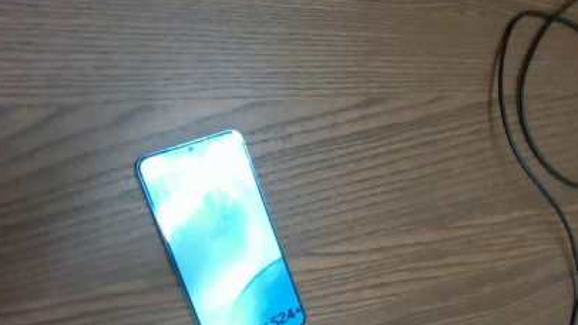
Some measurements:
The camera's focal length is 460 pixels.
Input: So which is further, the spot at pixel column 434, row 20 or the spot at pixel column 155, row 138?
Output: The spot at pixel column 434, row 20.
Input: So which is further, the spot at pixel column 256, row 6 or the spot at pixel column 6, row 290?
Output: The spot at pixel column 256, row 6.
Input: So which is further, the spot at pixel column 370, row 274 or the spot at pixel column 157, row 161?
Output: The spot at pixel column 370, row 274.
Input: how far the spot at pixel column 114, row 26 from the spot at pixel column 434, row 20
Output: ~27.1 cm.
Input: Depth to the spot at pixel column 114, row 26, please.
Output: ~33.3 cm.
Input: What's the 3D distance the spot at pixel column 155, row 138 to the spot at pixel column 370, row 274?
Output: ~19.9 cm.
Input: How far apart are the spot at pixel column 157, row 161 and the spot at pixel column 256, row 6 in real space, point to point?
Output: ~14.2 cm.
